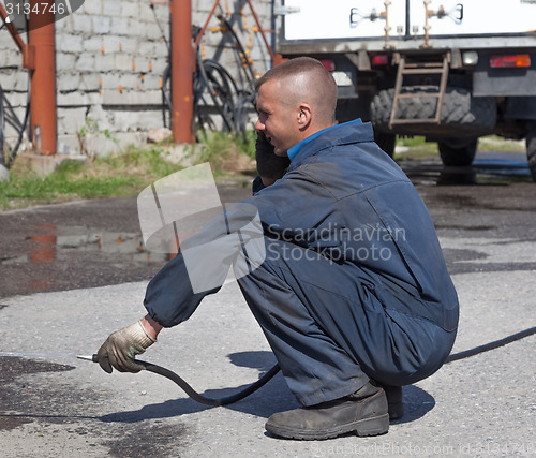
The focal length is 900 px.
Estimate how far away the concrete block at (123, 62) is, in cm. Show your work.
Opposite edges: (115, 63), (134, 63)
Physical span ≈ 23.9 cm
Span in pixels = 134 − 115 = 19 px
Depth = focal length × physical span ÷ span in pixels = 900 × 23.9 ÷ 19 = 1132.1 cm
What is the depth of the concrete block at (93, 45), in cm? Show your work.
Opposite edges: (83, 45), (103, 45)
Physical span ≈ 23.3 cm
Span in pixels = 103 − 83 = 20 px
Depth = focal length × physical span ÷ span in pixels = 900 × 23.3 ÷ 20 = 1048.5 cm
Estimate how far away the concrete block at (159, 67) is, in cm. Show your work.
Opposite edges: (149, 65), (169, 65)
Physical span ≈ 24.7 cm
Span in pixels = 169 − 149 = 20 px
Depth = focal length × physical span ÷ span in pixels = 900 × 24.7 ÷ 20 = 1111.5 cm
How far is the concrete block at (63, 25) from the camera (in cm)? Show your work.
Opposite edges: (54, 30), (75, 21)
Physical span ≈ 24.9 cm
Span in pixels = √((75 − 54)² + (30 − 21)²) = 23 px
Depth = focal length × physical span ÷ span in pixels = 900 × 24.9 ÷ 23 = 974.3 cm
